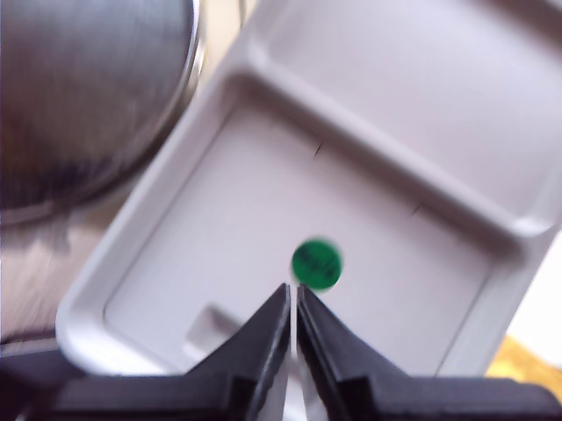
Q: Need the closer of the spot at pixel (256, 362) and the spot at pixel (54, 289) to the camera.
A: the spot at pixel (256, 362)
Q: The spot at pixel (161, 323) closer than 6 in to the lens? (yes/no)
A: no
Q: In this picture, how far from the camera is the spot at pixel (527, 357)?
A: about 11 in
Q: How far is the spot at pixel (507, 171) from me, looking through this camera?
A: about 11 in
